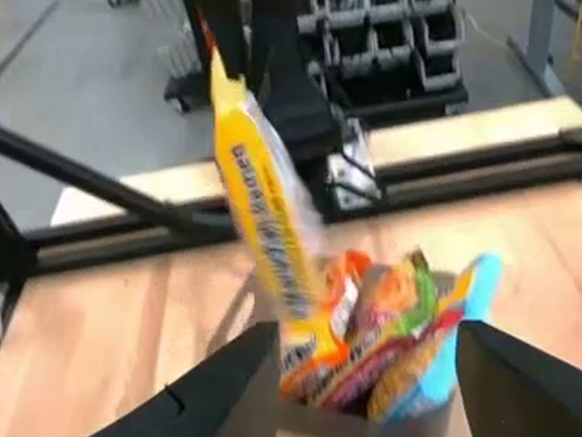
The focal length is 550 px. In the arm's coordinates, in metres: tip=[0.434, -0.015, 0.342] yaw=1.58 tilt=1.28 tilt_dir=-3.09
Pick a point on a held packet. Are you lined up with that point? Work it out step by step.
Held packet: pixel (265, 217)
Spot straight below the gripper: below the image
Error right in the image ~ -0.048 m
Error up in the image ~ 0.167 m
Image right, in the arm's axes = (cos(yaw), sin(yaw)) = (cos(1.58), sin(1.58)) = (-0.009, 1.000)
Image up, in the arm's axes = (-sin(yaw), cos(yaw)) = (-1.000, -0.009)
Move = error right * image right + error up * image up = -0.048 * (-0.009, 1.000) + 0.167 * (-1.000, -0.009) = (-0.167, -0.050) m
Target = tip + move = (0.434, -0.015) + (-0.167, -0.050) = (0.267, -0.065) m
Length of the move = sqrt((-0.167)**2 + (-0.050)**2) = 0.174 m
Lined up (within 0.02 m)? 0.174 >= 0.02, so no
